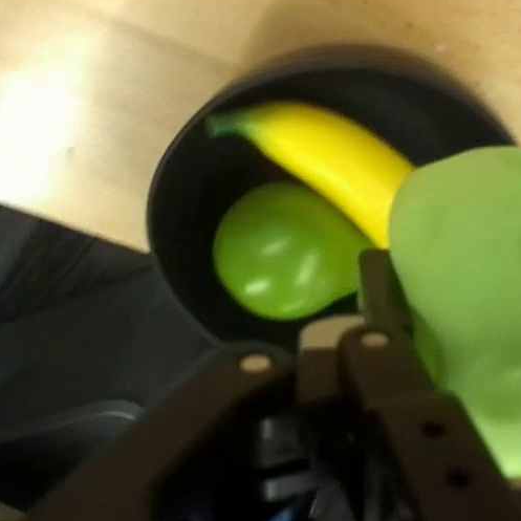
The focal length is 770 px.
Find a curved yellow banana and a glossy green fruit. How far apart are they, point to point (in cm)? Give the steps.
Curved yellow banana: pixel (320, 146), depth ≈ 33.1 cm
Glossy green fruit: pixel (291, 245), depth ≈ 35.1 cm
Difference in the image plane ≈ 4.4 cm
Depth difference = 35.1 - 33.1 = 2.0 cm
Total distance = √(difference in the image plane² + depth difference²) = √(4.4² + 2.0²) = 4.8 cm
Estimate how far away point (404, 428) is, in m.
0.10
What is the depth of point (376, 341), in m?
0.13
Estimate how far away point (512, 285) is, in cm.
14.3
